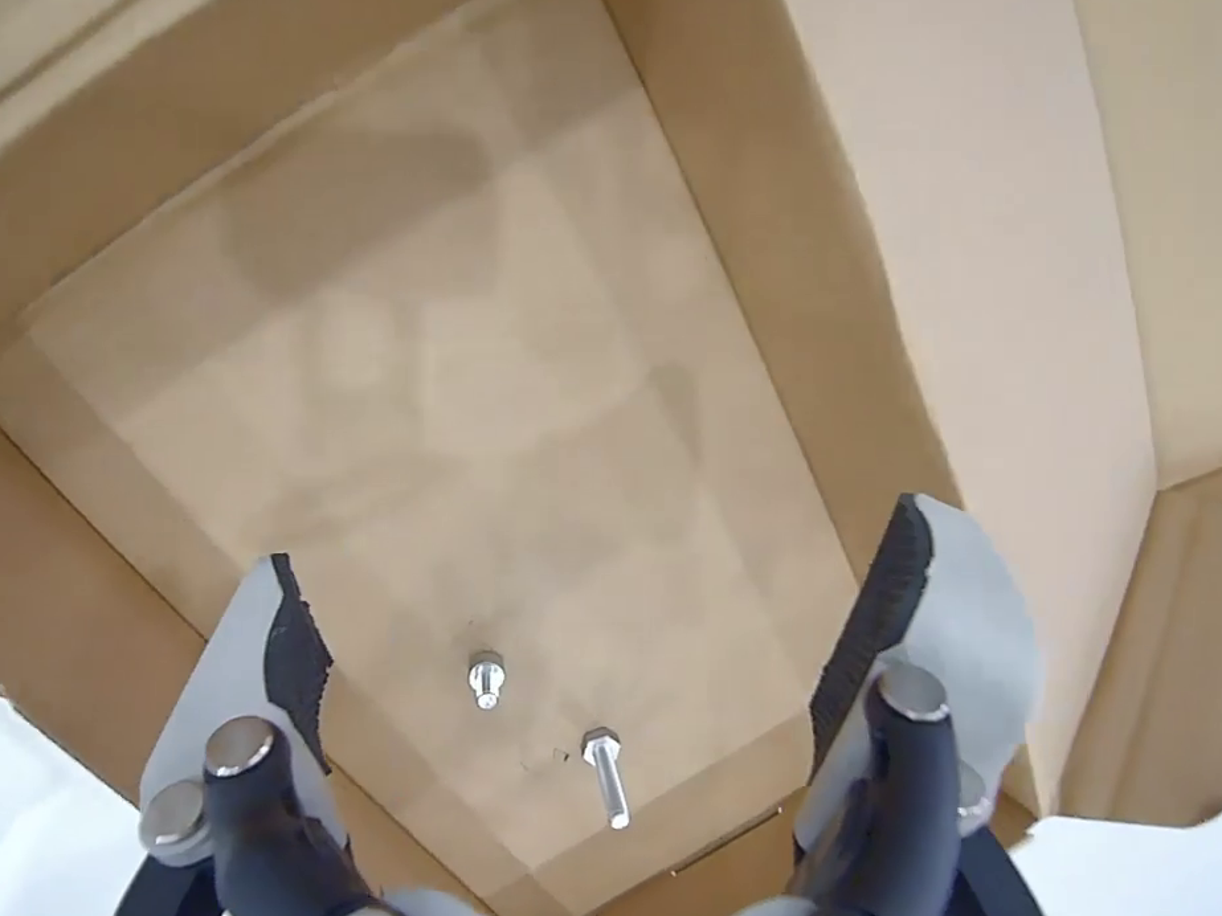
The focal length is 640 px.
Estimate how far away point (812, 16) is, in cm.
11.8
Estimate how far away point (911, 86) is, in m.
0.14
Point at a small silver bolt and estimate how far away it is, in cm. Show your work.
Pixel: (599, 749)
Edge pixels: (598, 728), (611, 828)
Span in the image = sqrt((611 - 598)^2 + (828 - 728)^2) = 101 px
True span: about 3.8 cm
Distance from the camera = focal length * true span / span in the image = 640 * 3.8 / 101 = 24.1 cm
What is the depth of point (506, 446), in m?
0.20
